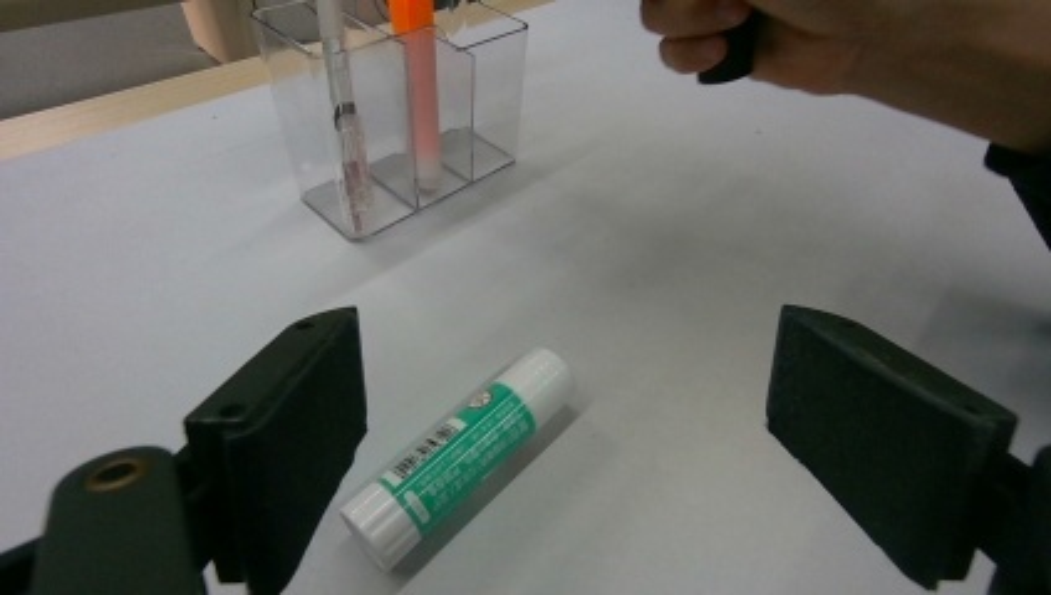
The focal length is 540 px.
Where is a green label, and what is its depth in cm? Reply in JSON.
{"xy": [454, 457], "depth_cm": 18.4}
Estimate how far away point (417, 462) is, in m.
0.18
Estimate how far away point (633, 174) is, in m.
0.36
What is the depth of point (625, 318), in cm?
26.7
